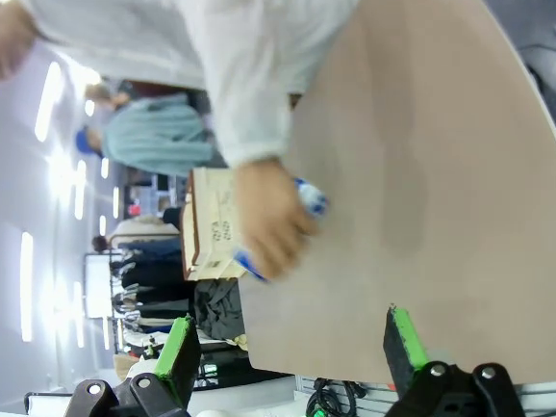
how far apart the surface at column 326, row 362 and the surface at column 56, row 138
[a] 342cm
[b] 189cm
a
What distance is the surface at column 56, row 138 from the camera at?
[a] 298cm
[b] 423cm
[c] 210cm
a
Camera distance of the surface at column 369, row 325?
[a] 81cm
[b] 122cm
[c] 183cm
[d] 54cm
d
From where the camera is, is the surface at column 310, row 334 the more distant one compared to the surface at column 181, row 283?
[a] No
[b] Yes
a
